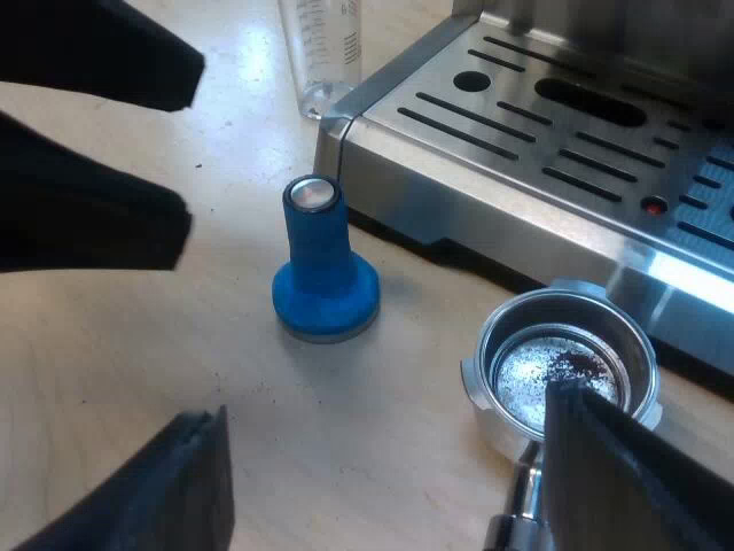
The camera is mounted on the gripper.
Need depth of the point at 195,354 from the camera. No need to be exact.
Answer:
Approx. 320 mm.
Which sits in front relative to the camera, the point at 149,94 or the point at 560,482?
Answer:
The point at 560,482.
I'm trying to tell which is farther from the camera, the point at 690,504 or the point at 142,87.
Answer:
The point at 142,87.
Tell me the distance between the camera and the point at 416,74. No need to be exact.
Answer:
Approx. 362 mm.
